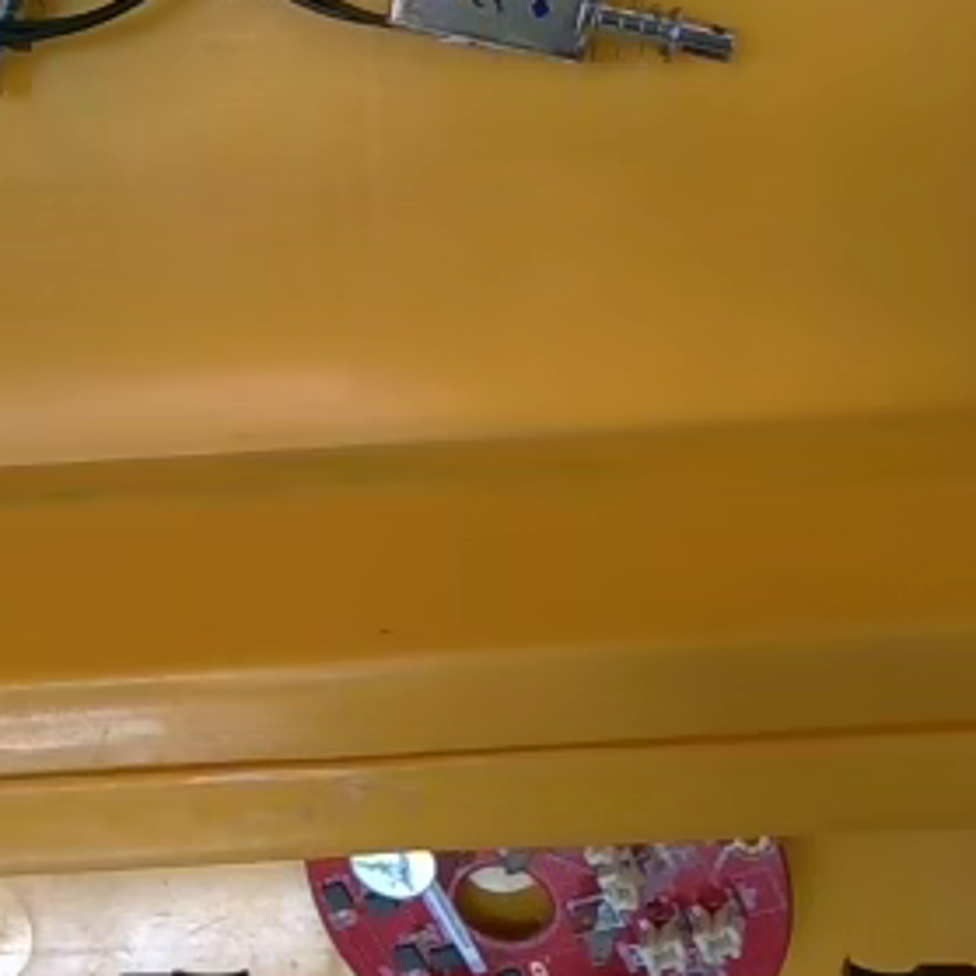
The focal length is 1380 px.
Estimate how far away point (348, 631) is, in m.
0.188
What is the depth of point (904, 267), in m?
0.231
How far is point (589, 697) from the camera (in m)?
0.182
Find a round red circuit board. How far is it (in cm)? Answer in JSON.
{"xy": [669, 932], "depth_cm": 25.0}
